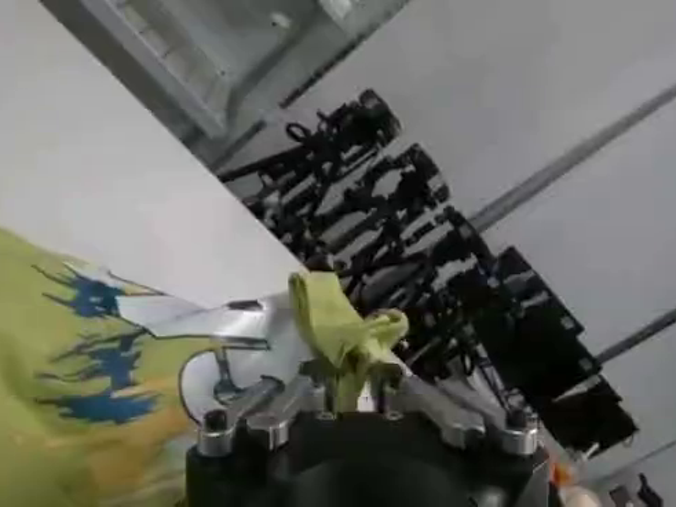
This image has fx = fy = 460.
Camera distance of the spot at pixel (189, 174)? In m, please. About 0.5 m from the camera.
the white tabletop at (7, 126) further than 0.2 m from cam
True or false? True
So how far away from us is the spot at pixel (295, 108) in this picture? In m, please. I'd say 1.5 m.
